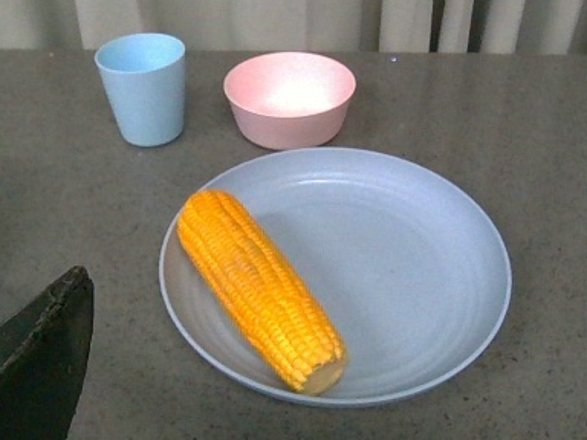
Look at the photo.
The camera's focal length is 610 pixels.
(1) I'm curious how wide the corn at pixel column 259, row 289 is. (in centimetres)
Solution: About 4.6 cm
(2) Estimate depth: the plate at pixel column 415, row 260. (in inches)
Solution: About 16.7 in
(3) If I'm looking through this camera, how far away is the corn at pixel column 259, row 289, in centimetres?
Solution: About 34.6 cm
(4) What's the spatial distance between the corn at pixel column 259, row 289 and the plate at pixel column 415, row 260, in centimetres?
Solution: About 13.1 cm
